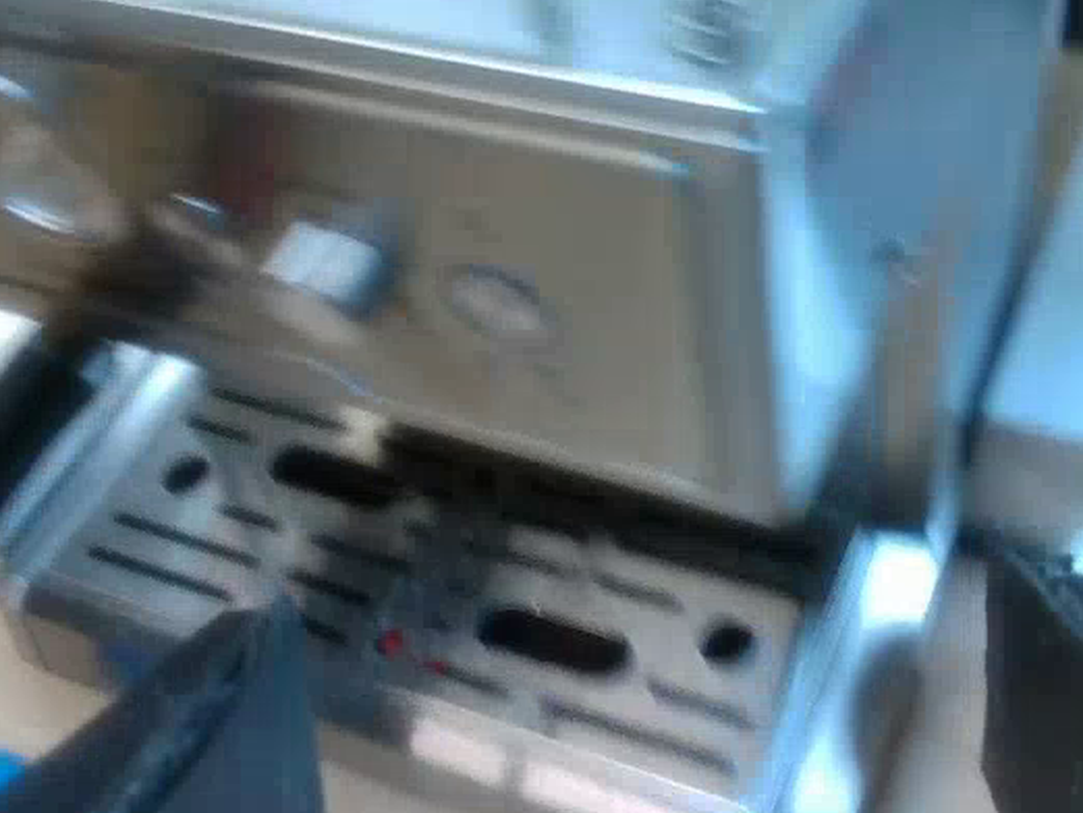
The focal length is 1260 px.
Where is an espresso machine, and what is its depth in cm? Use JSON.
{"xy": [515, 276], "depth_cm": 20.8}
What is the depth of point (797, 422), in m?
0.22
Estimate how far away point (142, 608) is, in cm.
45.1
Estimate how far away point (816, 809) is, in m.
0.38
